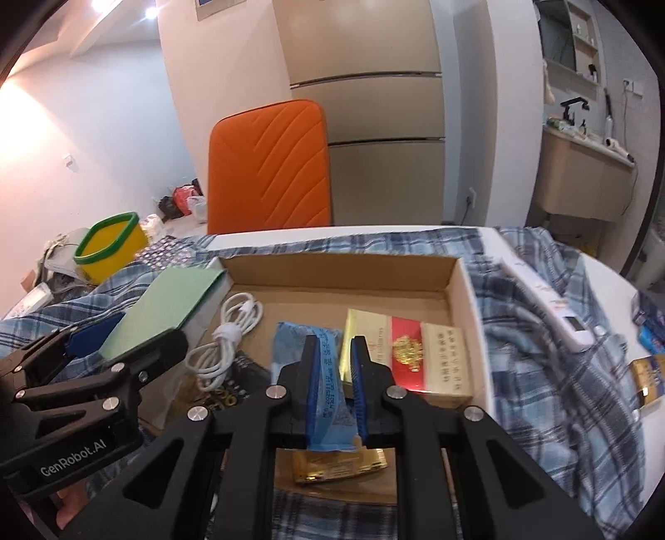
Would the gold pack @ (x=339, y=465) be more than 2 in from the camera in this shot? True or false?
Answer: True
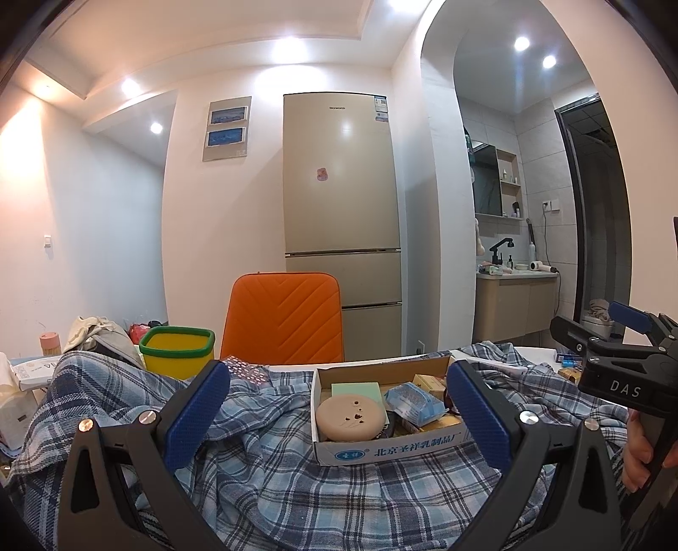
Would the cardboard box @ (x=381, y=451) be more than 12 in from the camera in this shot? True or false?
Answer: False
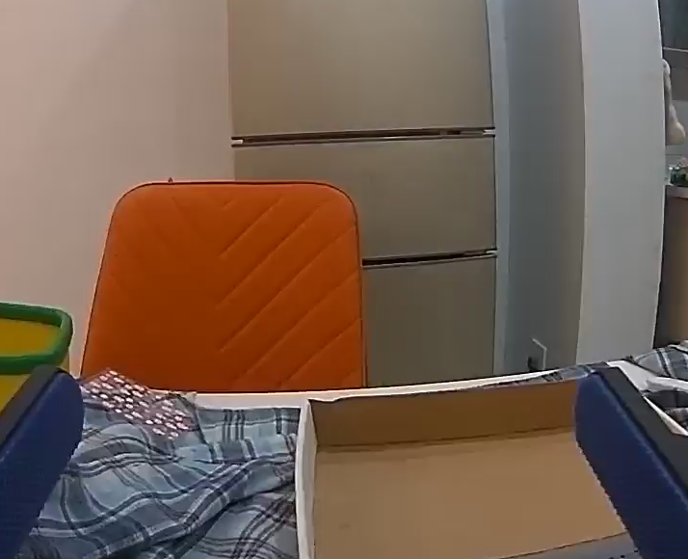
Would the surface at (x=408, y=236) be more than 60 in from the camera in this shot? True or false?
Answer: False
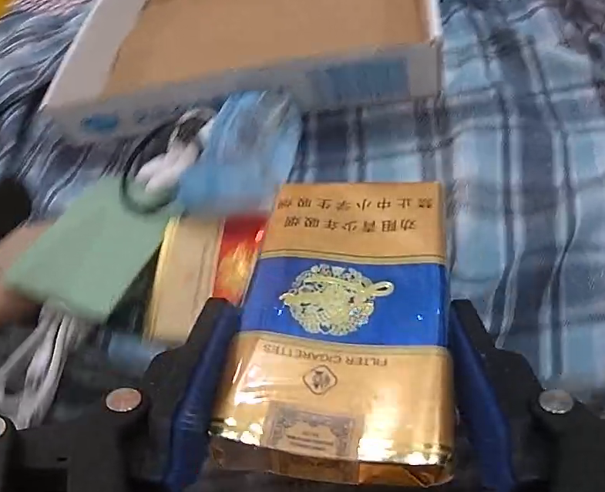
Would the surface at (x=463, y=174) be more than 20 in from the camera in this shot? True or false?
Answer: False
